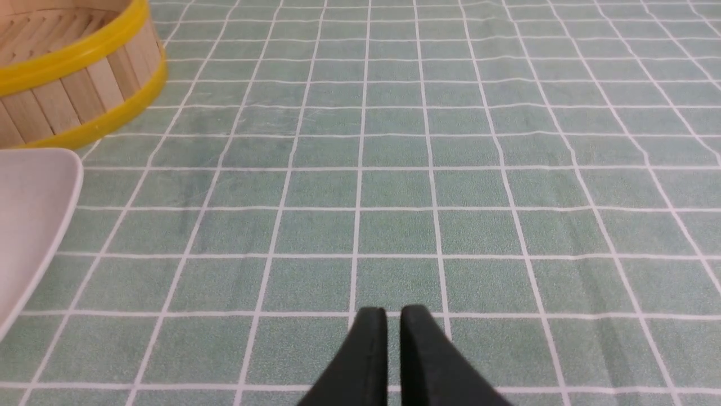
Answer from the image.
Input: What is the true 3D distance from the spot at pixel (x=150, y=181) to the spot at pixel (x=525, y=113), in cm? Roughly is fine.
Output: 28
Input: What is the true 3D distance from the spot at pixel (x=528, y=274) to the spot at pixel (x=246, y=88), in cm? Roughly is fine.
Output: 28
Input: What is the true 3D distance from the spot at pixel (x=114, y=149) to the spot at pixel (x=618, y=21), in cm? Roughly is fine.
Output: 48
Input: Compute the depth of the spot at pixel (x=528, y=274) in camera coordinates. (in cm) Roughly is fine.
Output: 28
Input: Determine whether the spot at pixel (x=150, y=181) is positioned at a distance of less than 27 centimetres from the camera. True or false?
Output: False
